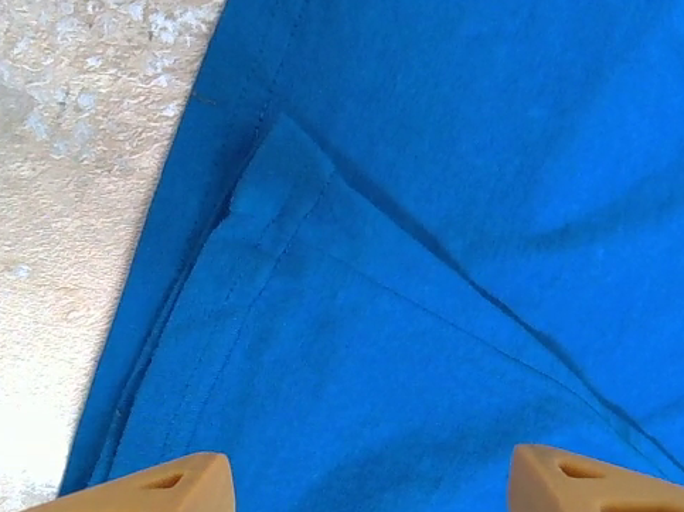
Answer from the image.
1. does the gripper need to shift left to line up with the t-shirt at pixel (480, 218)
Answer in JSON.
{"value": false}
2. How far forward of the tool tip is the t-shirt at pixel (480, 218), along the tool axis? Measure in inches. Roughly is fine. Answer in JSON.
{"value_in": 4}
